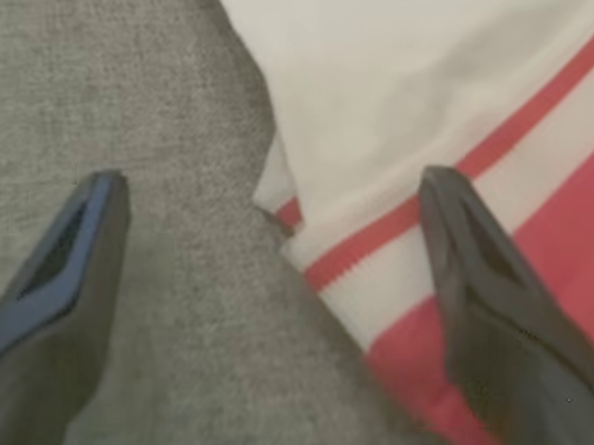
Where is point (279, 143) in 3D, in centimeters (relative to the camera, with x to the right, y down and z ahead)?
(-0.3, -1.3, 11.7)

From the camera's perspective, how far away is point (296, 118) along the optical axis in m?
0.11

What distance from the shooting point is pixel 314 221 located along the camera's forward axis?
0.10m

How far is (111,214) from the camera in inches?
3.68

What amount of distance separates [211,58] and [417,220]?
4.7 cm

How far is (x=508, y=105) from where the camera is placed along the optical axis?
119mm

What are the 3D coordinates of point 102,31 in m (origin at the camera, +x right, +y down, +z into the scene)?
(-0.034, -0.034, 0.126)

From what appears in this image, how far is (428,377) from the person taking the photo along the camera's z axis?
95 mm

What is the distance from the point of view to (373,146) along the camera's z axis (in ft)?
0.37

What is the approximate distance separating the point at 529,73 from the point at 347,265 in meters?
0.05

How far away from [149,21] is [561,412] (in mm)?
92

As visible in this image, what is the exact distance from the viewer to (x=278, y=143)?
0.385 ft

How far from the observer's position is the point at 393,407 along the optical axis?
0.10 metres

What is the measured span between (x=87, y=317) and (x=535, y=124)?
0.245 ft

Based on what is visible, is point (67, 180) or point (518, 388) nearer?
point (518, 388)

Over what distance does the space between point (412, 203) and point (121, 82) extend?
52mm

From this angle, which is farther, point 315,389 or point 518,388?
point 315,389

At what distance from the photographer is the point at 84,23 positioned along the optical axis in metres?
0.13

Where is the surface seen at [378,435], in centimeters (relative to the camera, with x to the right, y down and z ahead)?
(1.0, 2.7, 10.0)

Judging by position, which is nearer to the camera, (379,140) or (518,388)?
(518,388)

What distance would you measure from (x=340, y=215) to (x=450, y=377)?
2.7 centimetres
